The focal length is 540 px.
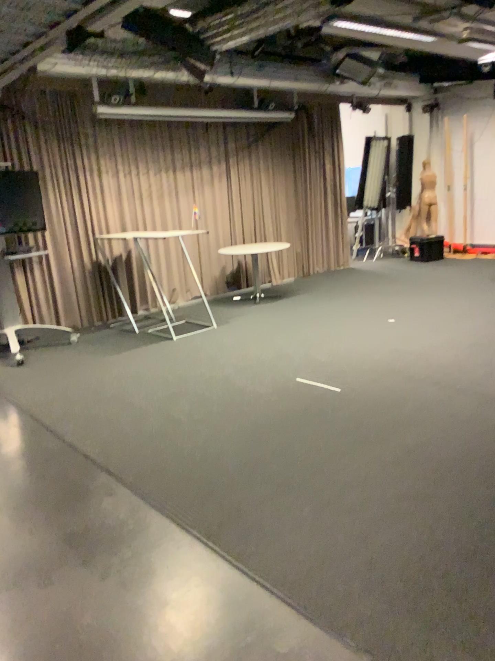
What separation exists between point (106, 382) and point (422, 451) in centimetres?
267

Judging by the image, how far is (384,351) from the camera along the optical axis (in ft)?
16.0

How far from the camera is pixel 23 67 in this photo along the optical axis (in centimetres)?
252

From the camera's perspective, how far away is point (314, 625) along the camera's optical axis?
6.25ft

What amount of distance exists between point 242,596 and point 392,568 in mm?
601

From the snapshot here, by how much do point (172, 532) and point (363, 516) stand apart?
34.6 inches

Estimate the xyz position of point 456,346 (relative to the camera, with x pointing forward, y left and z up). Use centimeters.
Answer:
(468, -181, -20)

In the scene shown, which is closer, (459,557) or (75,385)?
(459,557)

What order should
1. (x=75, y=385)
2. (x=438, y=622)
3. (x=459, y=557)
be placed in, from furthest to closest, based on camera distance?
(x=75, y=385), (x=459, y=557), (x=438, y=622)

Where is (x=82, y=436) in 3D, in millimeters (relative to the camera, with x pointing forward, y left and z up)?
(3580, 1077, -742)

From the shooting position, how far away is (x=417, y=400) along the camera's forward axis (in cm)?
374

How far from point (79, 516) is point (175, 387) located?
1767 millimetres

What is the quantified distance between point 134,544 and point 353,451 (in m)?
1.32

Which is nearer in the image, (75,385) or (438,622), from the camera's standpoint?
(438,622)

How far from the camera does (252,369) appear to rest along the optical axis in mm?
4699

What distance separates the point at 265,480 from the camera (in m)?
2.86

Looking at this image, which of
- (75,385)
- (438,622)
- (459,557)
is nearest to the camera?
(438,622)

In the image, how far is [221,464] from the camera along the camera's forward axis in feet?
10.0

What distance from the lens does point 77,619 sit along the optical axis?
2.01m

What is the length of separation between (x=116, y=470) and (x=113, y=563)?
0.83 m

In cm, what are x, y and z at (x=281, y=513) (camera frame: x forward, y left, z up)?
(256, -16, -89)

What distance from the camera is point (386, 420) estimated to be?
3.47m
